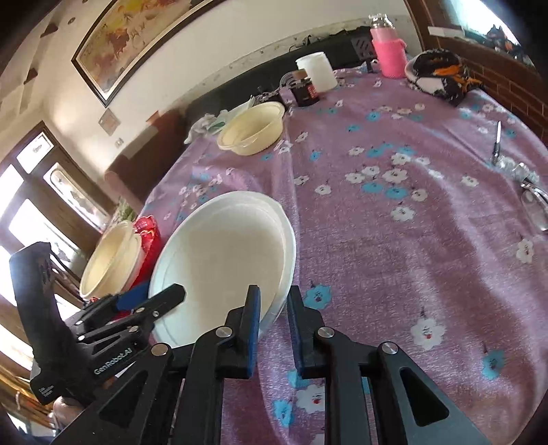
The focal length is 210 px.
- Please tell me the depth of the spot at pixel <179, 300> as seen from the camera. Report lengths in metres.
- Maybe 0.175 m.
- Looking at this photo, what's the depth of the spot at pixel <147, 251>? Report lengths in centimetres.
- About 26.8 cm from the camera.
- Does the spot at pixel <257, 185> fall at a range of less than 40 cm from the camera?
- Yes.
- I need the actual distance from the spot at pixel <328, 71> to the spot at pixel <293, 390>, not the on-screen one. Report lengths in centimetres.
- I get 63.9 cm.
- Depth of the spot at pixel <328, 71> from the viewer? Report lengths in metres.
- It's 0.417 m away.
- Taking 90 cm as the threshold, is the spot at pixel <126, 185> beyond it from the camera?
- Yes.
